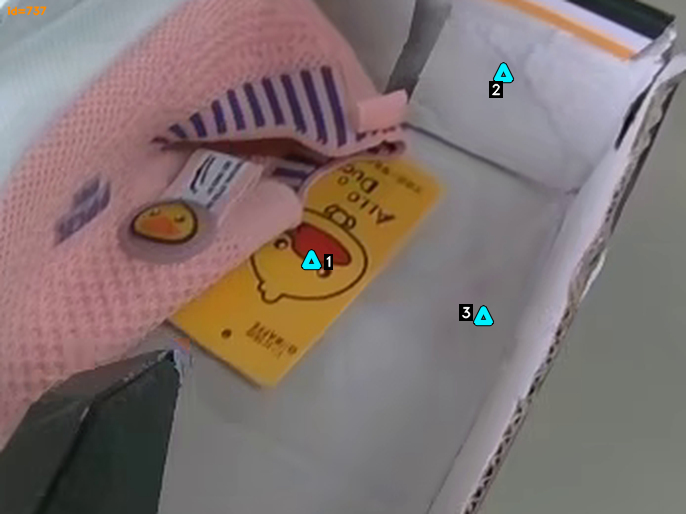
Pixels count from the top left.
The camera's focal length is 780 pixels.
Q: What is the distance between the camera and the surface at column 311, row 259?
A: 0.214 m
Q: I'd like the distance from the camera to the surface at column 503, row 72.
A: 0.209 m
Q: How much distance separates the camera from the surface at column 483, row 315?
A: 0.216 m
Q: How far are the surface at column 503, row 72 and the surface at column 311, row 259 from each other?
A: 0.071 m
